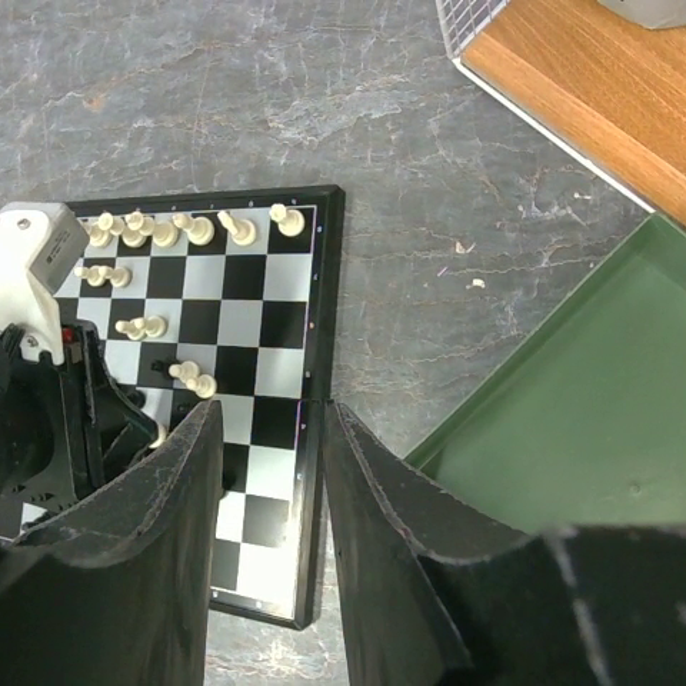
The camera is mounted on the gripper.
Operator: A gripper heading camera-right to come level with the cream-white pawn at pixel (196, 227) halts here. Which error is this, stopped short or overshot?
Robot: Overshot.
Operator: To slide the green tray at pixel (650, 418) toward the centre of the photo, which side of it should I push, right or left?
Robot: Right.
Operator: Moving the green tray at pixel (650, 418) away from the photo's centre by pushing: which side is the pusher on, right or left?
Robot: Left.
